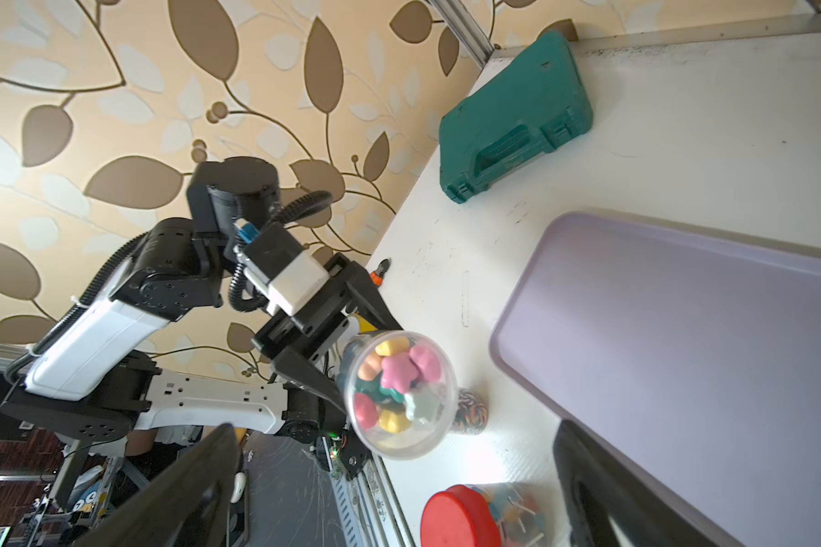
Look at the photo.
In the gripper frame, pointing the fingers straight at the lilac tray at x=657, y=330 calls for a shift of 26.3 centimetres right and 10.1 centimetres down.
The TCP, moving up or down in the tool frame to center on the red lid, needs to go 21.6 centimetres down.
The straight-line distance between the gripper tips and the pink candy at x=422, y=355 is 8.4 centimetres.
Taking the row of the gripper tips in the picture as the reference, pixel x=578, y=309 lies above it.
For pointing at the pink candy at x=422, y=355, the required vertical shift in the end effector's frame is down.
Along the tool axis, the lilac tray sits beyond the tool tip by 18.5 centimetres.
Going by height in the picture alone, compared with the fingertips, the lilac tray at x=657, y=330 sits higher.
